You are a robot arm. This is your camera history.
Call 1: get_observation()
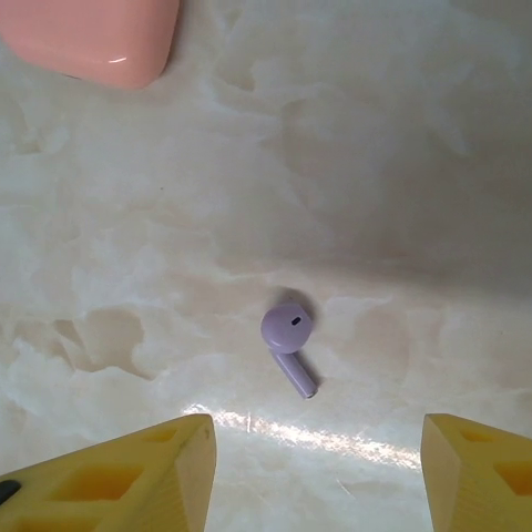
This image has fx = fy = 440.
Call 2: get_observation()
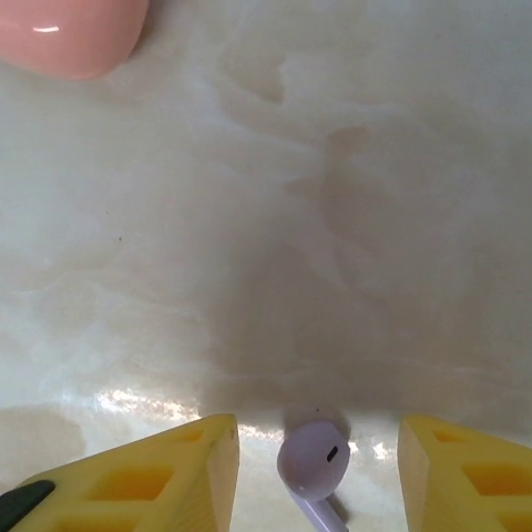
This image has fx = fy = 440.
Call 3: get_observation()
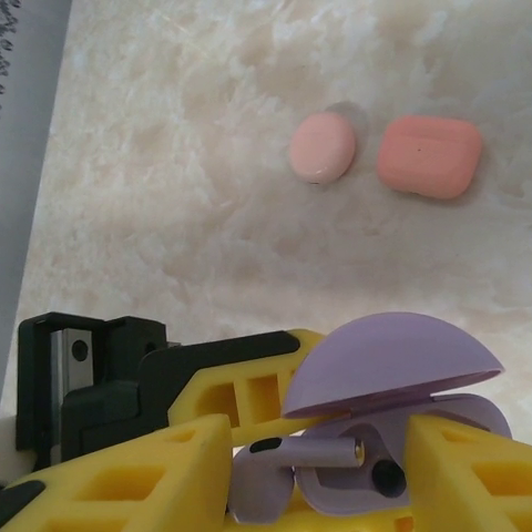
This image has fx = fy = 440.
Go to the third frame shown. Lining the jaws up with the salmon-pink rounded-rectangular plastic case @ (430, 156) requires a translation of 0.065 metres to the right and 0.023 metres up.
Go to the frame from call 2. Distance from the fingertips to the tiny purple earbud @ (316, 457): 0.004 metres.
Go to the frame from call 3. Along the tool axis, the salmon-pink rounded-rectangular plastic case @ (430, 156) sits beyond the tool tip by 0.181 metres.
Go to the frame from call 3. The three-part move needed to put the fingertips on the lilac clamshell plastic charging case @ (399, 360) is 0.015 metres to the right, 0.020 metres up and 0.000 metres back.
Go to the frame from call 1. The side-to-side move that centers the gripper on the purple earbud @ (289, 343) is 0.009 metres to the left.
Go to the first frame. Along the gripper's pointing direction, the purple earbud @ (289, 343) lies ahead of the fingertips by 0.048 metres.
